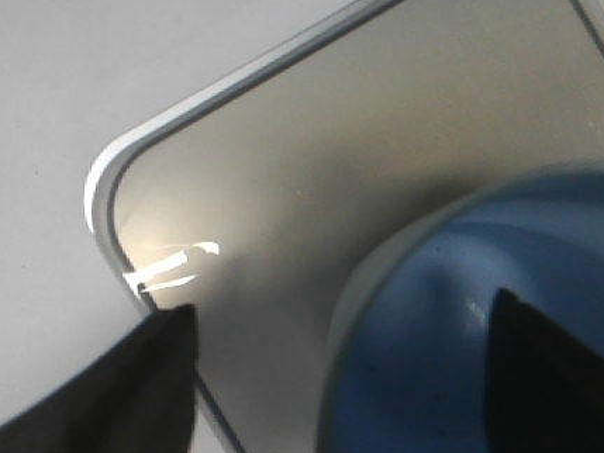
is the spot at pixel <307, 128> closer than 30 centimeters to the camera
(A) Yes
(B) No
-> (A) Yes
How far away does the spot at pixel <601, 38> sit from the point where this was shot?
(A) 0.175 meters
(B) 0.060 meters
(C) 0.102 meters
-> (A) 0.175 meters
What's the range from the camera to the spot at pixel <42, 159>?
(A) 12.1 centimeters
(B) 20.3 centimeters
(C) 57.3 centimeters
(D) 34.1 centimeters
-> (B) 20.3 centimeters
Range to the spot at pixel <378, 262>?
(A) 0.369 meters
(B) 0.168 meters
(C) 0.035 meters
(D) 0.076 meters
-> (B) 0.168 meters
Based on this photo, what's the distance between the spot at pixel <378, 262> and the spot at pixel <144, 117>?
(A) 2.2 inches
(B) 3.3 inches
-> (B) 3.3 inches
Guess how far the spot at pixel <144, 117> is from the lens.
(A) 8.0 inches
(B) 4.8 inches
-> (A) 8.0 inches
